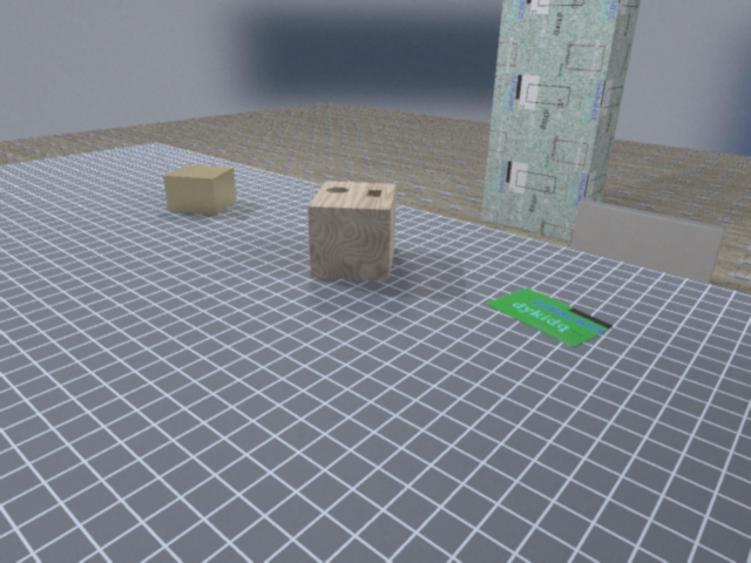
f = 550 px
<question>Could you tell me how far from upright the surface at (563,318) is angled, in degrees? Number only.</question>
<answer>90</answer>
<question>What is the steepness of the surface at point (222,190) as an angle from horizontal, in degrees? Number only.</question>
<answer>90</answer>
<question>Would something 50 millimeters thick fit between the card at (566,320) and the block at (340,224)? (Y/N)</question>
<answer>Y</answer>
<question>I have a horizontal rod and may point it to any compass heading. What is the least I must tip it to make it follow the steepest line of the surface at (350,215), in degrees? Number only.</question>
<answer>90</answer>
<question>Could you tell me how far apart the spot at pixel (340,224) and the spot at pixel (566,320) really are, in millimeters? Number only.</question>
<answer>205</answer>
